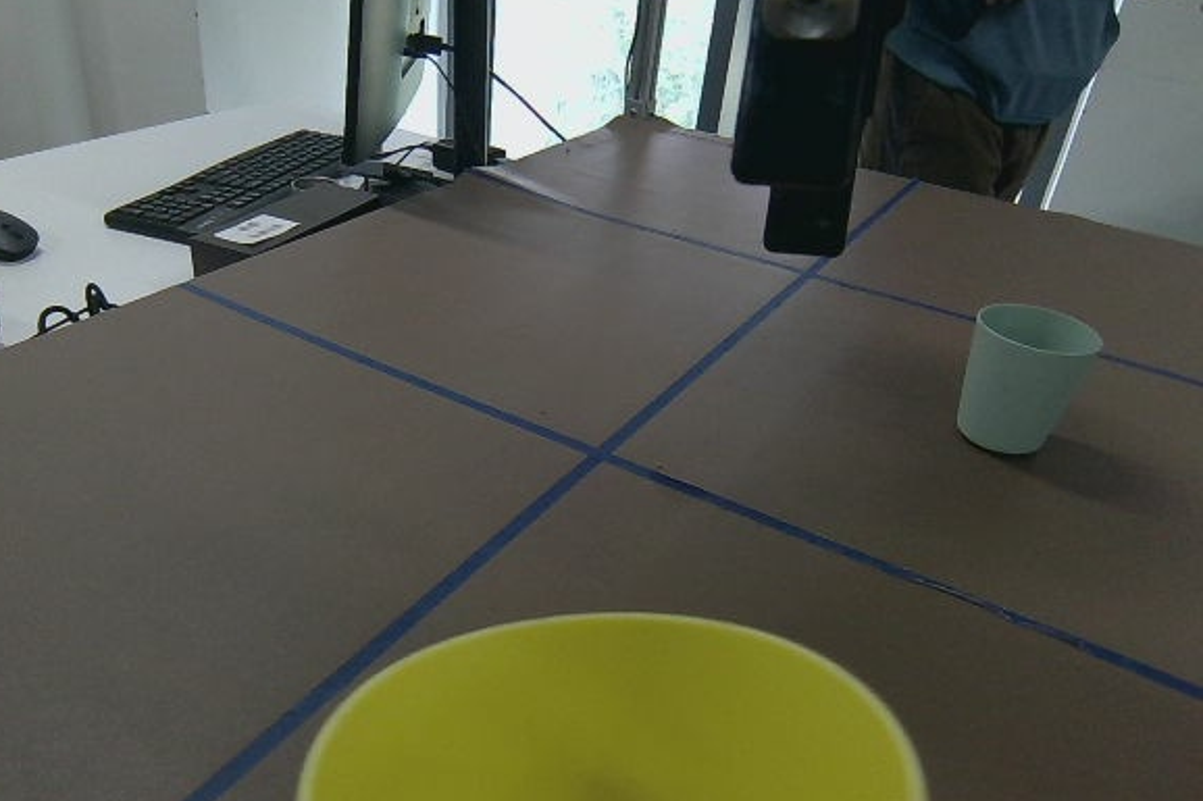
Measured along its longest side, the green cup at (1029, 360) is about 102 millimeters.
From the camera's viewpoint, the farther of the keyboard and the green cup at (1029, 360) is the keyboard.
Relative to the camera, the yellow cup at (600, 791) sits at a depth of 131 millimeters.
